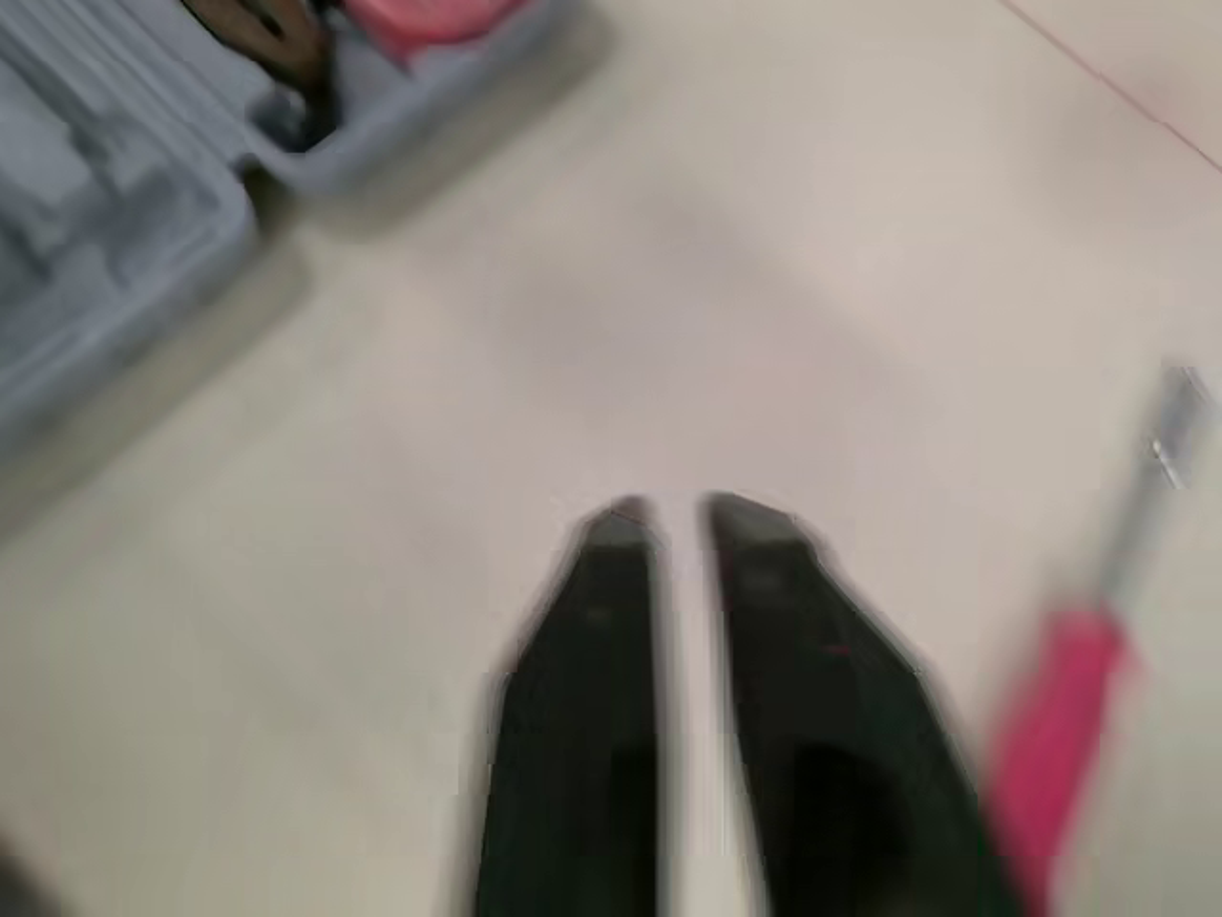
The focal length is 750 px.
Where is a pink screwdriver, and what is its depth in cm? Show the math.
Pixel: (1045, 753)
Edge pixels: (1051, 623), (1129, 648)
Apparent size = sqrt((1129 - 1051)^2 + (648 - 623)^2) = 82 px
Physical size: about 2.1 cm
Distance = focal length * physical size / apparent size = 750 * 2.1 / 82 = 19.2 cm
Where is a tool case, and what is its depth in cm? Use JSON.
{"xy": [128, 109], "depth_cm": 20.2}
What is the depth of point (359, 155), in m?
0.201
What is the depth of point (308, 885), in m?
0.166
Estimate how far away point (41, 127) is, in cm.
19.7
